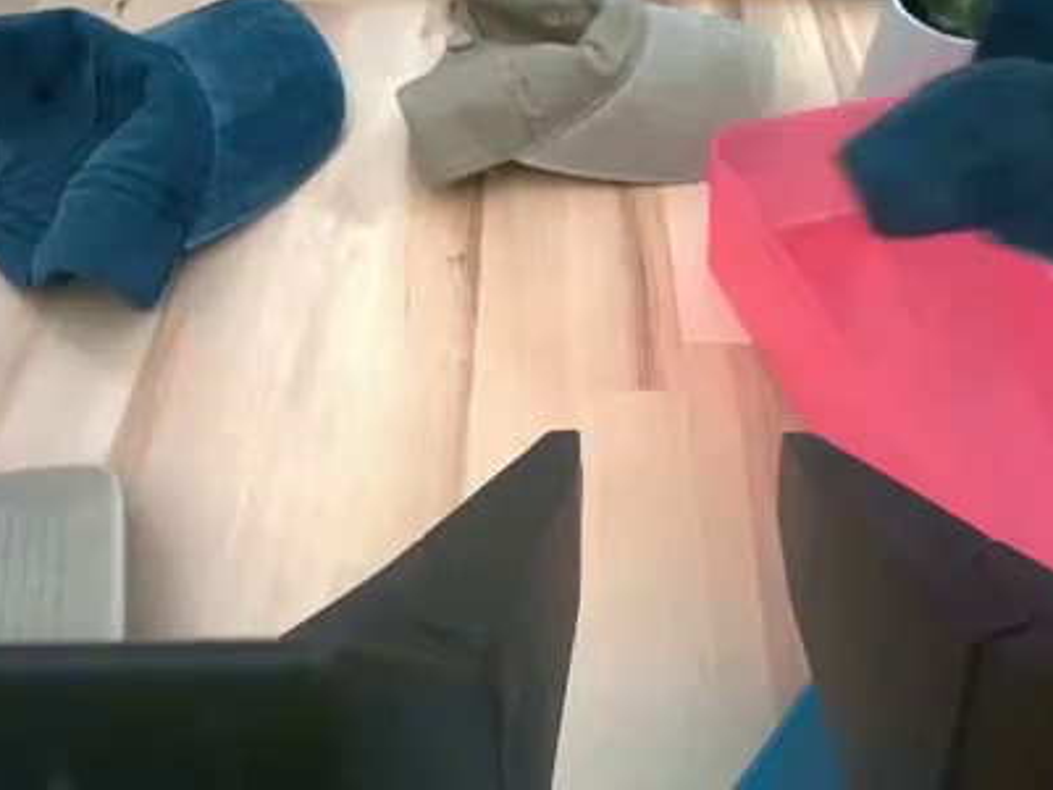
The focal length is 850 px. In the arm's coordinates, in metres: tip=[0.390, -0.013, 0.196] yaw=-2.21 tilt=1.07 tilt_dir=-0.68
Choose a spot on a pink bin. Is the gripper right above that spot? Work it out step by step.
Pink bin: pixel (1035, 436)
Where the gripper would land: below the picture
Gap right in the picture ≈ 0.187 m
Gap up in the picture ≈ 0.141 m
Picture right, in the arm's axes = (cos(yaw), sin(yaw)) = (cos(-2.21), sin(-2.21)) = (-0.597, -0.803)
Picture up, in the arm's axes = (-sin(yaw), cos(yaw)) = (0.803, -0.597)
Move = gap right * picture right + gap up * picture up = 0.187 * (-0.597, -0.803) + 0.141 * (0.803, -0.597) = (0.002, -0.234) m
Goal = tip + move = (0.390, -0.013) + (0.002, -0.234) = (0.392, -0.247) m
Length of the move = sqrt(0.002^2 + (-0.234)^2) = 0.234 m
Lined up (within 0.02 m)? 0.234 >= 0.02, so no
